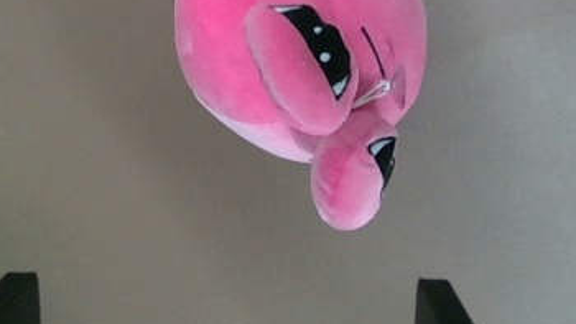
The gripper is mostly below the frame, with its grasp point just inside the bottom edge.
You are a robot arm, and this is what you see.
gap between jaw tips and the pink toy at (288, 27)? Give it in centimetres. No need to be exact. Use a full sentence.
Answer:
Distance from the claw tips to the pink toy at (288, 27) is estimated at 14 cm.
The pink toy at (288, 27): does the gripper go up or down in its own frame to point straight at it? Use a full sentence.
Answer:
To aim directly at the pink toy at (288, 27), the end effector must shift, in its own frame, up.
